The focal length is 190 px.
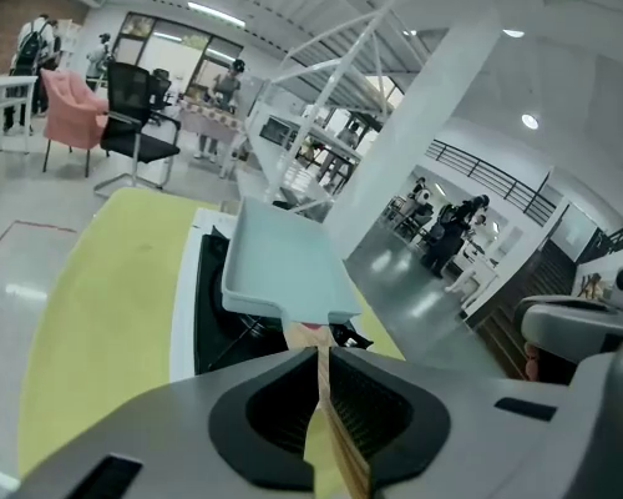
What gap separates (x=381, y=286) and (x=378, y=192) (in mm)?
841

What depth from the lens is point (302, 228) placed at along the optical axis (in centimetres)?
34.2

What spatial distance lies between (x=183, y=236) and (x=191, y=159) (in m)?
2.735

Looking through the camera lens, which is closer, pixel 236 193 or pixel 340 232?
pixel 340 232

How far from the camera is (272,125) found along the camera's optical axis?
4.689 meters

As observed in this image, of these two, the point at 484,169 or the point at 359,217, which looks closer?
the point at 359,217

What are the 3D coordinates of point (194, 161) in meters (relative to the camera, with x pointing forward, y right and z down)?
(2.299, -1.640, -1.230)

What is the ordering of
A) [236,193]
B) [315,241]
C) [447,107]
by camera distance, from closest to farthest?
[315,241] → [447,107] → [236,193]

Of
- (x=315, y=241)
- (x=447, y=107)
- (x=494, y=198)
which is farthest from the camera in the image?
(x=494, y=198)

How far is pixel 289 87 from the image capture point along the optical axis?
1.903m

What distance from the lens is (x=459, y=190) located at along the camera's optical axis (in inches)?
194.63

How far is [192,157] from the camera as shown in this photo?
2348 millimetres

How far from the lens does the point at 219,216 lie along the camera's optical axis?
32.8 centimetres

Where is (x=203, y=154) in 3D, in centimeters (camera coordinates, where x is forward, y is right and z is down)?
(254.4, -167.4, -147.0)

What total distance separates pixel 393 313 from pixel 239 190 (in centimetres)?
189.3

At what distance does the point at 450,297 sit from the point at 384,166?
2.455 meters

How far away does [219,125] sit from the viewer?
6.237ft

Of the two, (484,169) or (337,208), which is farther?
(484,169)

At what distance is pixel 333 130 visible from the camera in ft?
18.256

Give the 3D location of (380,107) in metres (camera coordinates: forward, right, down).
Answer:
(1.184, 0.509, -1.087)

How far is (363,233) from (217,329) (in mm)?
1271

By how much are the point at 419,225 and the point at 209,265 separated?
477.5 centimetres

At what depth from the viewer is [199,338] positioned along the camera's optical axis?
0.539ft
